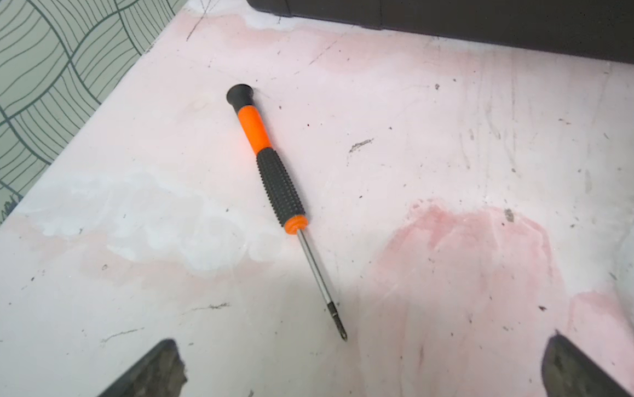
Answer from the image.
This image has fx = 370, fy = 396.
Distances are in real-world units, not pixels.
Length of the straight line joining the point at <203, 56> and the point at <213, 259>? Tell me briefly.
14.5 centimeters
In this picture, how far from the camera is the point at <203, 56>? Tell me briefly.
Estimated at 26.2 centimeters.
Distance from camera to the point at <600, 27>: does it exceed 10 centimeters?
Yes.
